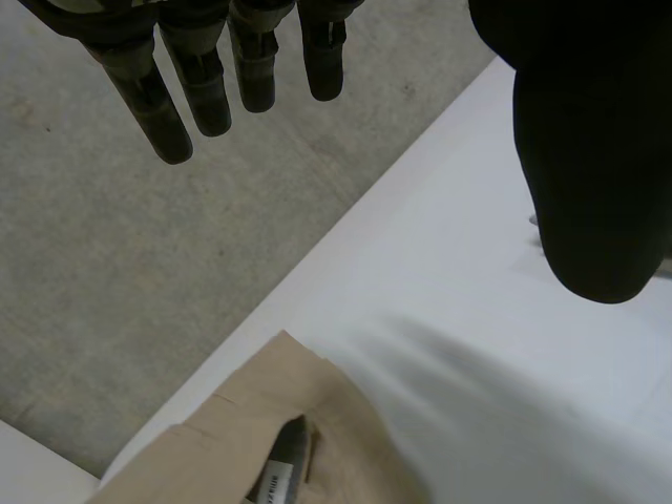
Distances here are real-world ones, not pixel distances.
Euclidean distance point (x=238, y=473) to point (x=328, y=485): 5.7 cm.
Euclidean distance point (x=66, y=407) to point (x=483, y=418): 60.2 cm.
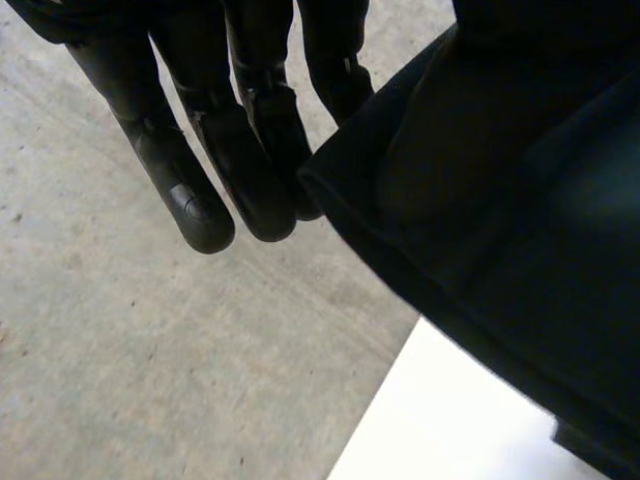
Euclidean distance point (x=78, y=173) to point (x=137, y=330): 21.5 cm.
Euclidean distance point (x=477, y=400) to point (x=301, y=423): 24.9 cm.
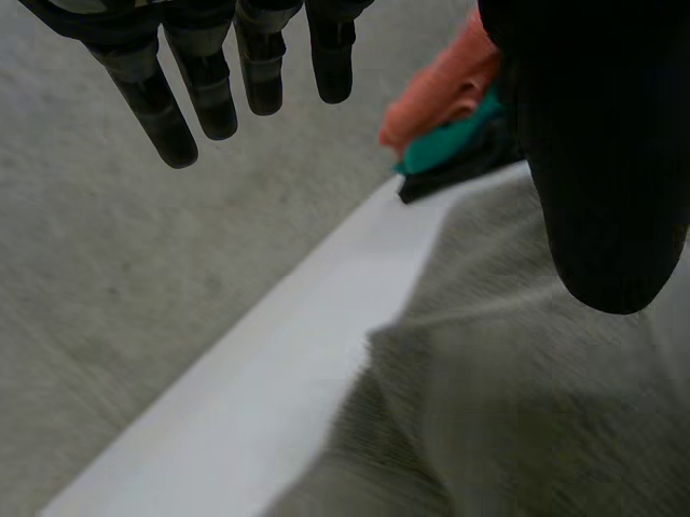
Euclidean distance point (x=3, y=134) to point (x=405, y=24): 90.7 cm.
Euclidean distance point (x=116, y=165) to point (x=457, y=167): 47.1 cm.
